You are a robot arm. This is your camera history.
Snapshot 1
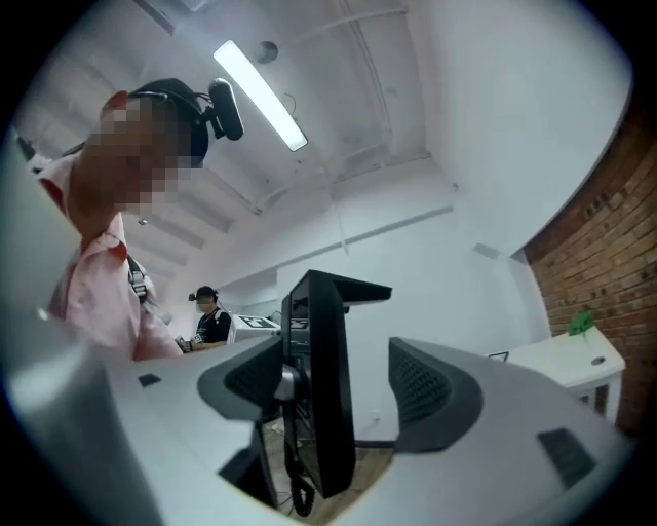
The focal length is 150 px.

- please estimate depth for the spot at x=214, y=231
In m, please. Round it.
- Around 3.1 metres.
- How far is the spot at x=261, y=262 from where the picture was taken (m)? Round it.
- Roughly 2.2 metres from the viewpoint.
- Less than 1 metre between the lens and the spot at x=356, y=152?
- no
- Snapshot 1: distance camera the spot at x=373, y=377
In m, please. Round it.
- Somewhere near 1.1 metres.
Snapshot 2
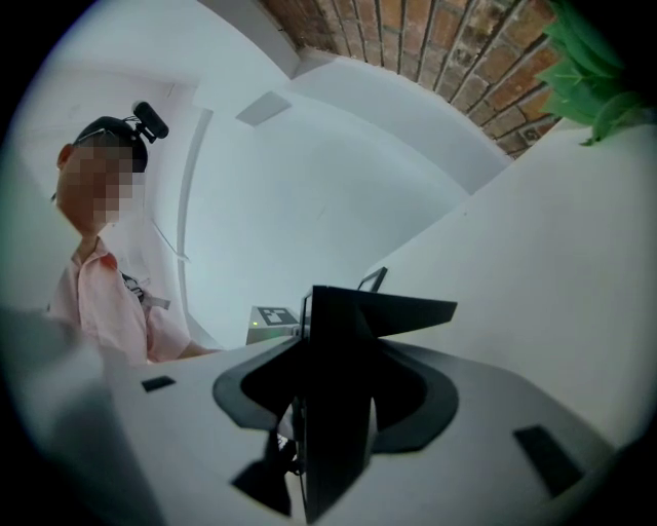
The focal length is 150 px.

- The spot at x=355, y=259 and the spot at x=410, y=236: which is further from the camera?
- The spot at x=355, y=259 is further.
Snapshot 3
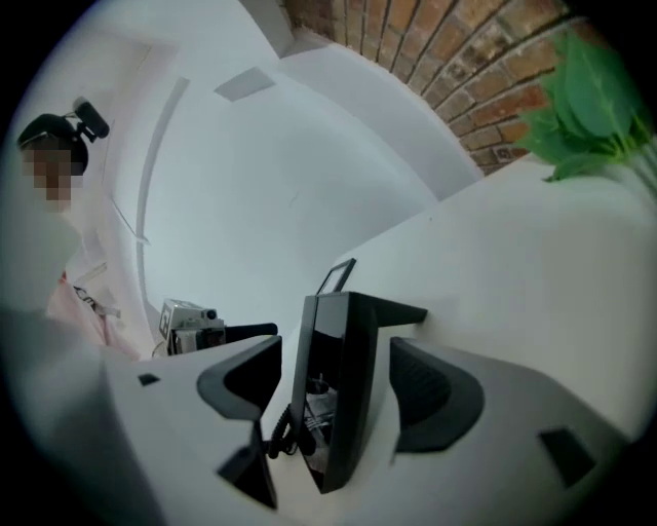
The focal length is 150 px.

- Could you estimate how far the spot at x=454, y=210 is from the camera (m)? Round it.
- 0.2 metres.
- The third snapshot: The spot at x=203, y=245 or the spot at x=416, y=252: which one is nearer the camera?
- Should be the spot at x=416, y=252.
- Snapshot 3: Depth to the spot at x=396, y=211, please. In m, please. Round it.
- 0.6 metres or so.
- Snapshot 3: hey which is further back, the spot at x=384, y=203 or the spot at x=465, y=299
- My answer is the spot at x=384, y=203.
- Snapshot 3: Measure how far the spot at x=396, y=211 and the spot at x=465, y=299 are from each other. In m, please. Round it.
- That's roughly 0.6 metres.
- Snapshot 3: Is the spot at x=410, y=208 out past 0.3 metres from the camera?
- yes
